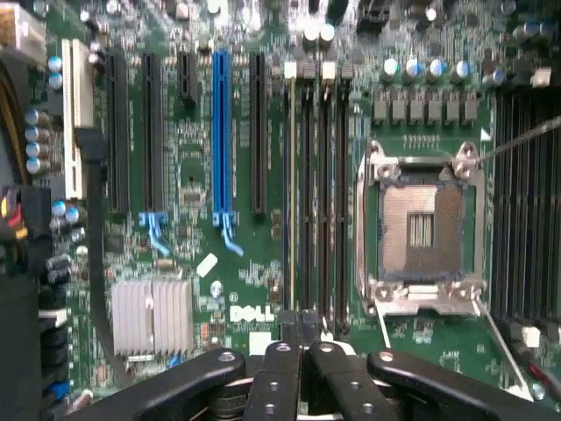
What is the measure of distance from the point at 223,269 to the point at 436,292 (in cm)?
12.6

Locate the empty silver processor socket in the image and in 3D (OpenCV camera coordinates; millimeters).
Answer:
(421, 228), at (84, 8, 203)

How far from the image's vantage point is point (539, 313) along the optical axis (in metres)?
0.204

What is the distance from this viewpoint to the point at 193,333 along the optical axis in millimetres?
207

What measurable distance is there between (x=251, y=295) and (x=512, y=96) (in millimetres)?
192

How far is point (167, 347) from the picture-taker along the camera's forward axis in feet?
0.659

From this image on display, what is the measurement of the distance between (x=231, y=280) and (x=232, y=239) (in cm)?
2.4

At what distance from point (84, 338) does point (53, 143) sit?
0.391 ft

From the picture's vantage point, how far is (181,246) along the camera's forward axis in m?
0.206

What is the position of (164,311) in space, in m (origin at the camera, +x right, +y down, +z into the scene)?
(-0.067, 0.056, 0.199)

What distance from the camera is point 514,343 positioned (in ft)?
0.627

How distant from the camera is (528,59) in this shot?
20.1 centimetres

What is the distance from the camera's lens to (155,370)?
209mm

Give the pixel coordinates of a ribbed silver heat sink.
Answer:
[151,317]

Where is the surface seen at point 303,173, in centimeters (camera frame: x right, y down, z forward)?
(1.4, -2.4, 20.1)

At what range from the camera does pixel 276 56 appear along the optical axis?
0.659 feet
